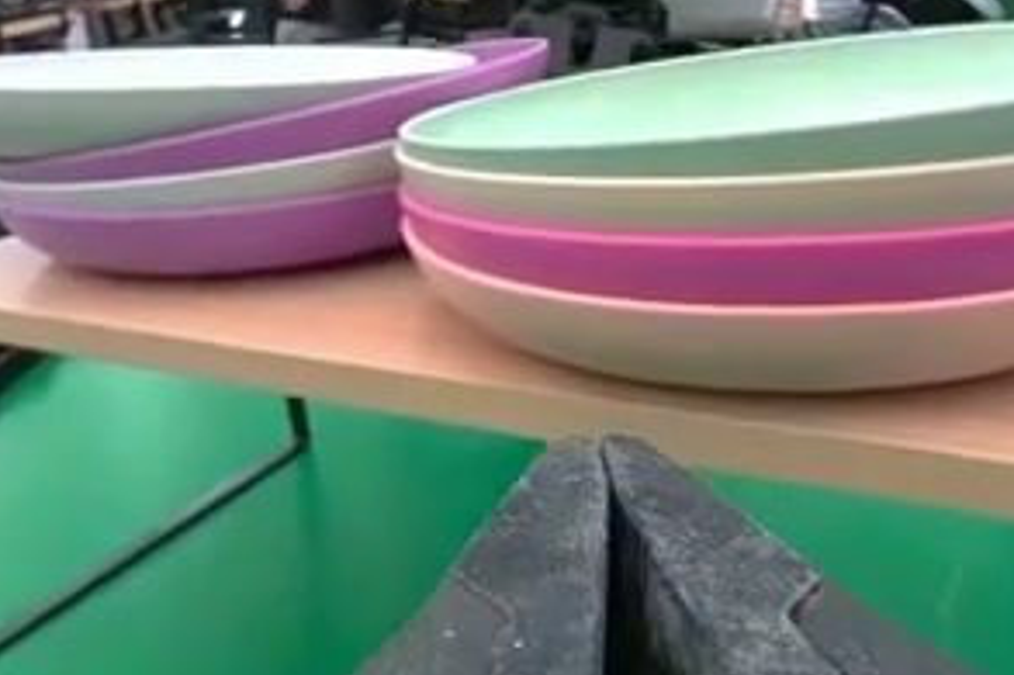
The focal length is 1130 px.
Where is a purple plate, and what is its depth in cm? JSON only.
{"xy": [358, 122], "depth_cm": 31.9}
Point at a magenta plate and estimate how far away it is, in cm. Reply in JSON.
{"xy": [932, 264], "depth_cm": 19.7}
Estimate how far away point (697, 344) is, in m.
0.21
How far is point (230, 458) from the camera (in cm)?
57.0
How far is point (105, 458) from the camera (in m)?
0.58
